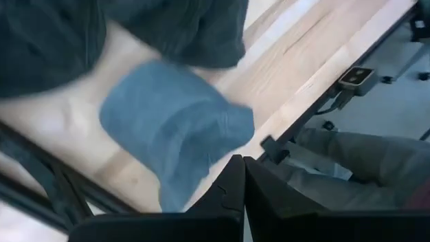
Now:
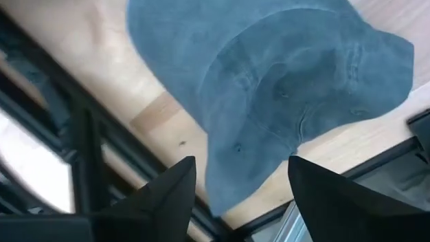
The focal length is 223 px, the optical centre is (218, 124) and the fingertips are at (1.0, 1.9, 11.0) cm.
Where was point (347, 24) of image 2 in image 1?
[219, 104]
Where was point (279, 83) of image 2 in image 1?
[192, 138]
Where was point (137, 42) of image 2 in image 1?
[106, 125]
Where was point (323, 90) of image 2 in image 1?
[214, 137]
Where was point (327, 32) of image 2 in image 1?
[212, 110]
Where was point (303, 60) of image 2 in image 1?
[202, 124]
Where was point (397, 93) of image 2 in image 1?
[248, 133]
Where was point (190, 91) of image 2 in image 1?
[143, 148]
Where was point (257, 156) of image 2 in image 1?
[188, 178]
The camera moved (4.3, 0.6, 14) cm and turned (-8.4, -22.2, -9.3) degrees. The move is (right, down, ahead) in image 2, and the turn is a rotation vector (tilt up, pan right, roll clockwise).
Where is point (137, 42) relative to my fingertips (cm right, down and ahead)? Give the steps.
Match in image 1: (106, 125)
Lens distortion: small
With the camera's turn undone = (106, 125) rotated by (8.4, 22.2, 9.3) degrees = (203, 84)
Shift in x = 203 − 137 = 66 px
Pixels from centre = 203 − 218 = -15 px
Depth = (focal length × move right − pixels from centre × move ahead) ÷ shift = (223 × 4.3 − (-15) × 14) ÷ 66 = (958.9 − (-210)) ÷ 66 = 1168.9 ÷ 66 = 17.7 cm
Right of the camera = (x − centre x) × depth ÷ focal length = (137 − 218) × 17.7 ÷ 223 = -6.4 cm
Down from the camera = (y − centre y) × depth ÷ focal length = (42 − 124) × 17.7 ÷ 223 = -6.5 cm
Offset = (right, down, depth) − fingertips = (-6.4, -6.5, 17.7) − (1.0, 1.9, 11.0) = (-7.4, -8.4, 6.7) cm
Is that point where the fingertips would close? no
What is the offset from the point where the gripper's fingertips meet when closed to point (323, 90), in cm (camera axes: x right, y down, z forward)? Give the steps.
Match in image 1: (214, 137)
Lens distortion: small, but there's too little parallax to triangulate reliably
Depth by eye ≈ 16.2 cm
Right of the camera = (x − centre x) × depth ÷ focal length = (323 − 218) × 16.2 ÷ 223 = 7.6 cm
Down from the camera = (y − centre y) × depth ÷ focal length = (90 − 124) × 16.2 ÷ 223 = -2.5 cm
Offset = (right, down, depth) − fingertips = (7.6, -2.5, 16.2) − (1.0, 1.9, 11.0) = (6.6, -4.4, 5.2) cm
Is that point where the fingertips would close? no
